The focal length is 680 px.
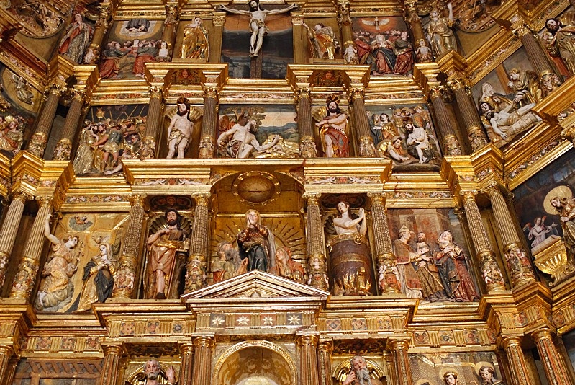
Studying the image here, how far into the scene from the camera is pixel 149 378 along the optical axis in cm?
1001

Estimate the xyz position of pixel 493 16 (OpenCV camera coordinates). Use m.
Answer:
(4.32, -3.69, 14.41)

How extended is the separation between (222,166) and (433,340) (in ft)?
16.4

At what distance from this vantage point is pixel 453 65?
48.8 ft

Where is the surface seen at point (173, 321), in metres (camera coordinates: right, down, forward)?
(-1.77, 2.01, 10.46)

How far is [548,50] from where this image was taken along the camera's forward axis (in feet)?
43.1

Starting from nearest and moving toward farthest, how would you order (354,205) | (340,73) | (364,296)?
(364,296), (354,205), (340,73)

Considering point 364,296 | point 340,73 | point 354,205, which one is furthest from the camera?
point 340,73

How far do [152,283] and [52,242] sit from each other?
2.13m

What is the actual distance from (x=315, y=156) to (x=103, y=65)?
6009 millimetres

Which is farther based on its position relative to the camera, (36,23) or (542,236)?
(36,23)

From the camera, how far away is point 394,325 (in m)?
10.5

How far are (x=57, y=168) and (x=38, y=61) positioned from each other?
3.21 metres

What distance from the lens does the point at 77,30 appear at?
52.6 feet

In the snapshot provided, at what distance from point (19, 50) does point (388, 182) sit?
8.25m

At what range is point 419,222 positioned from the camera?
41.8 ft

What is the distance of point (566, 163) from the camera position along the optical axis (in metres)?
11.6

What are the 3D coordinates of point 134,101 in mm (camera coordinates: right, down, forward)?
(-3418, -2039, 15081)

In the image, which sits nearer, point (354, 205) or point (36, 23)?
point (354, 205)

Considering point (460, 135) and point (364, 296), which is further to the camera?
point (460, 135)

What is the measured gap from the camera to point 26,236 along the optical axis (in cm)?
1210

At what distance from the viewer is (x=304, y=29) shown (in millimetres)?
16920

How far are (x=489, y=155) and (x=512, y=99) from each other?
1671 mm
